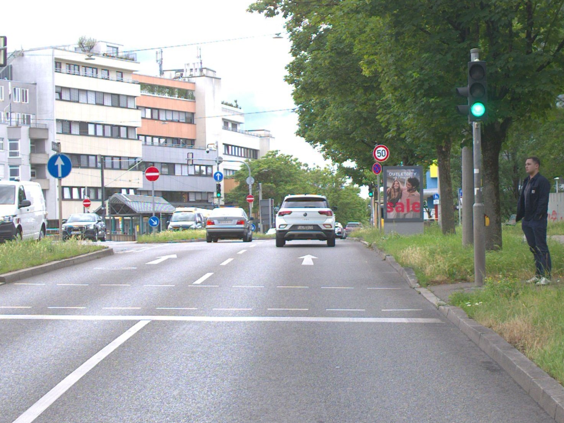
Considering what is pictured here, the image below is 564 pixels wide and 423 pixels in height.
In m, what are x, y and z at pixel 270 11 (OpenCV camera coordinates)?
(-0.20, -3.59, 23.66)

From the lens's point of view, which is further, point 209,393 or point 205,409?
point 209,393

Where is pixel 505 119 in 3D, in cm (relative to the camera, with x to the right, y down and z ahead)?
(394, -161, 2314)

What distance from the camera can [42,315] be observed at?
51.7ft

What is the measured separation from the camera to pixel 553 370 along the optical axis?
974 centimetres

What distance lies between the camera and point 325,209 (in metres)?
37.9

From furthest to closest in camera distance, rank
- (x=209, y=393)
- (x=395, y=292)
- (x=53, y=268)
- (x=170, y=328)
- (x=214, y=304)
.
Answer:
(x=53, y=268) → (x=395, y=292) → (x=214, y=304) → (x=170, y=328) → (x=209, y=393)

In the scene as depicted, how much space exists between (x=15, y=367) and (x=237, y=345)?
242cm

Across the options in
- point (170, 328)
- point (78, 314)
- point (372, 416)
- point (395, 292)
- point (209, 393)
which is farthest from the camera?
point (395, 292)

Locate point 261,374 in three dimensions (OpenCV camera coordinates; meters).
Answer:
(-0.17, 1.31, 10.59)

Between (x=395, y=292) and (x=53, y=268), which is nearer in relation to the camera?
(x=395, y=292)

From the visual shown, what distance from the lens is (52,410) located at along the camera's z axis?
348 inches

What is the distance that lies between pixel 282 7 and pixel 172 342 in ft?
40.3

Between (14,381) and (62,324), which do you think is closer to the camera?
(14,381)

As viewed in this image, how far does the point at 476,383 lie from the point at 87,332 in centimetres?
508

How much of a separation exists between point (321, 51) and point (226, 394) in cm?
2459

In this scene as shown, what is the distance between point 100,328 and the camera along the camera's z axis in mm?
14134

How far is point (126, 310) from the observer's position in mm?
16368

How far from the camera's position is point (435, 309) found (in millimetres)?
16577

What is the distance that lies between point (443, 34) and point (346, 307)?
9.44 metres

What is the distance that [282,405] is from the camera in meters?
9.05

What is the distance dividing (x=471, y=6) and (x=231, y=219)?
27765mm

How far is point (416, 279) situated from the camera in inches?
881
